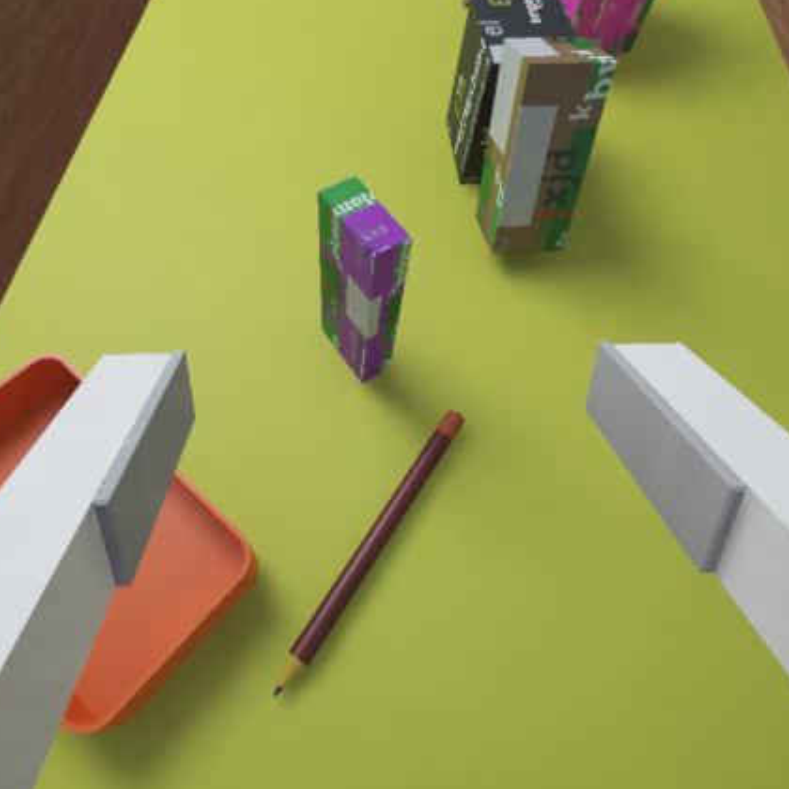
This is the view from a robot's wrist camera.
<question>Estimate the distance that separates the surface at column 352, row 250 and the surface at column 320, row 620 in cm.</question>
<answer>15.2 centimetres</answer>
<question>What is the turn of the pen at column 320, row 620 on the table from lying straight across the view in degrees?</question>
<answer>57 deg</answer>
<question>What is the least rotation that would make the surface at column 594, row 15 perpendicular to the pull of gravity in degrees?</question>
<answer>90 deg</answer>
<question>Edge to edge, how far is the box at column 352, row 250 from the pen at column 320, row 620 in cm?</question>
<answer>3.9 centimetres</answer>
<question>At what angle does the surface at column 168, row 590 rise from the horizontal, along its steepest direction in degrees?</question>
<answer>0 deg</answer>
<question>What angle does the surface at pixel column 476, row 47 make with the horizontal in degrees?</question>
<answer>88 deg</answer>
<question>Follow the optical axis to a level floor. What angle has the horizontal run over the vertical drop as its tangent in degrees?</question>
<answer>26 deg</answer>
